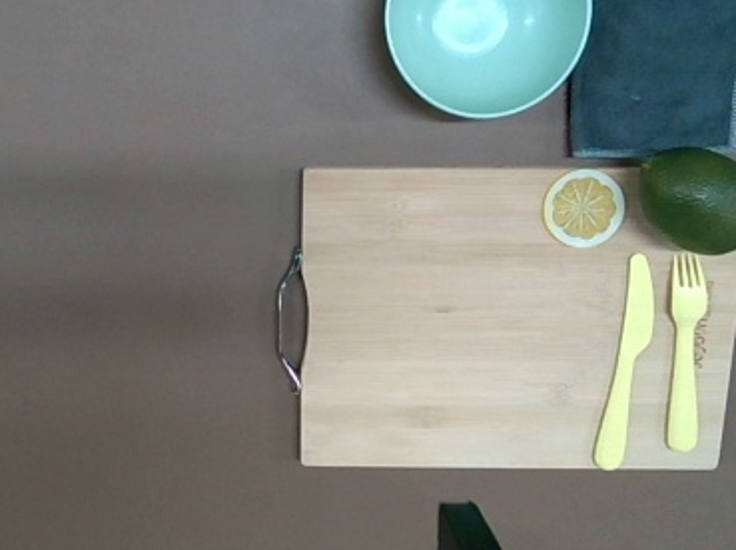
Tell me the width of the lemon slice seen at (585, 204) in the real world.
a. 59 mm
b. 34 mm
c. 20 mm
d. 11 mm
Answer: a
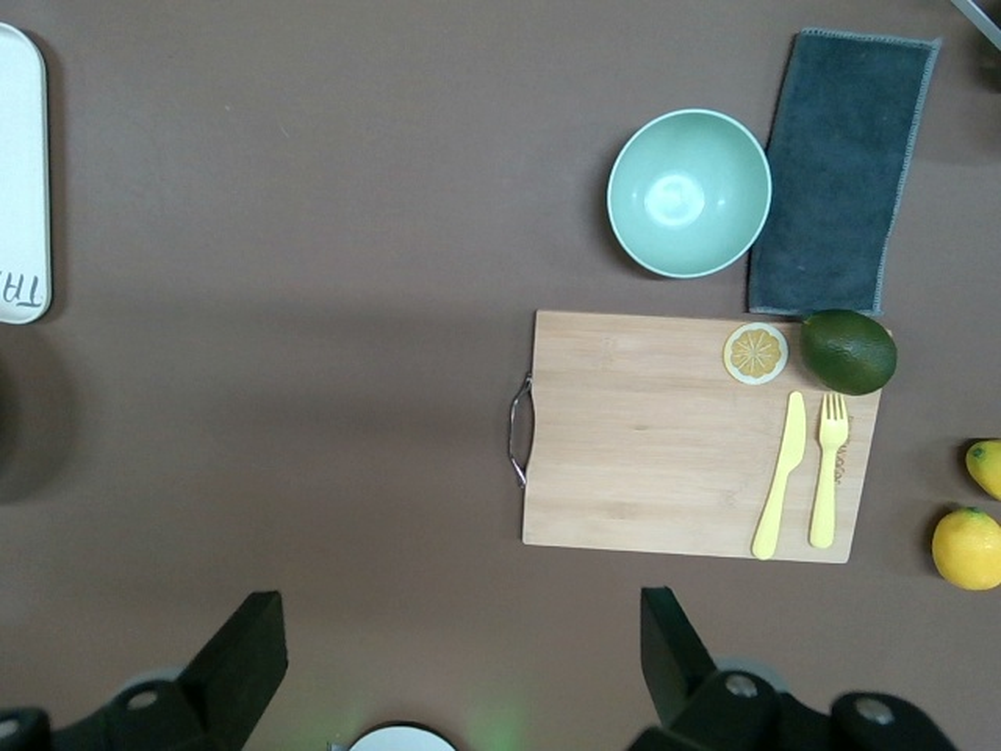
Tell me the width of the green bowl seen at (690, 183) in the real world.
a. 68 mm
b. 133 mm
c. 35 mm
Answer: b
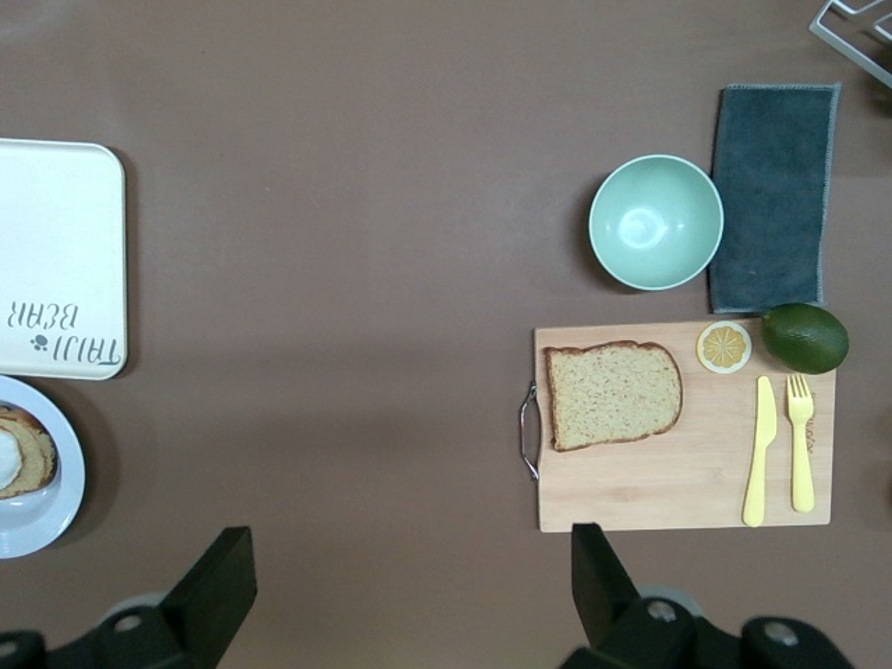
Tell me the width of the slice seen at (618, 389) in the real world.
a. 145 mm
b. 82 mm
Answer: a
